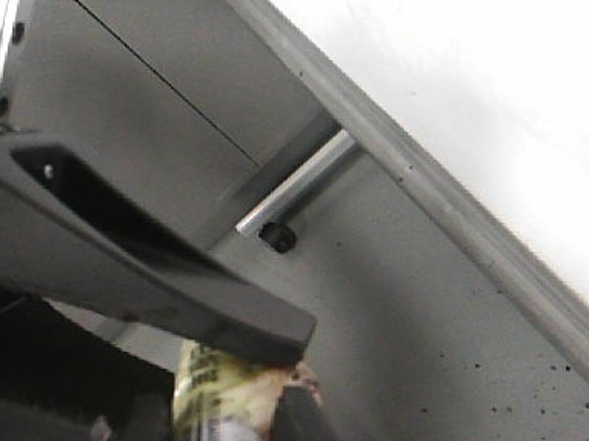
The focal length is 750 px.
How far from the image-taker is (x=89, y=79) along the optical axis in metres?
1.072

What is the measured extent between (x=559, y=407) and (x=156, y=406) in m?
1.066

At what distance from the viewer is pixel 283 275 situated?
1398 millimetres

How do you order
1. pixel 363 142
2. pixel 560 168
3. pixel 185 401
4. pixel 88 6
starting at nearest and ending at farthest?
pixel 185 401 < pixel 560 168 < pixel 363 142 < pixel 88 6

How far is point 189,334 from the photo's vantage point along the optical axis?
0.430 feet

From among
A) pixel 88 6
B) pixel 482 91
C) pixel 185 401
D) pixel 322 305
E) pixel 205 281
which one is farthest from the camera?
pixel 322 305

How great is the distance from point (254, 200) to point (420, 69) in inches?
43.88

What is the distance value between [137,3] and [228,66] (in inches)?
7.67

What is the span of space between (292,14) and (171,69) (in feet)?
2.626

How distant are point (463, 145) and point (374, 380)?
1006mm

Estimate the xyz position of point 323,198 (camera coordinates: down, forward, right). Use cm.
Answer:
(-4.0, 140.6, 5.3)

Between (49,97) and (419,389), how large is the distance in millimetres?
711

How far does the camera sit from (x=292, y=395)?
0.111m

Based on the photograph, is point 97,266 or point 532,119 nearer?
point 97,266

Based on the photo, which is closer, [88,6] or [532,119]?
[532,119]

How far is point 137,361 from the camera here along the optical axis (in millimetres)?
173

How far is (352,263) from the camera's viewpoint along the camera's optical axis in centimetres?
132.5

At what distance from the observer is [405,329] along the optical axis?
4.049ft

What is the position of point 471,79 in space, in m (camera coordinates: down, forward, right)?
(-0.047, 0.263, 0.059)

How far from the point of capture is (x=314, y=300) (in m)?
1.338

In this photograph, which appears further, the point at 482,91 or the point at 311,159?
the point at 311,159

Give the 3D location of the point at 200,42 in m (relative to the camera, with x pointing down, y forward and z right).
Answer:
(-0.266, 1.128, -0.141)

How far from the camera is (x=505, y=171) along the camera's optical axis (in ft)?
0.851
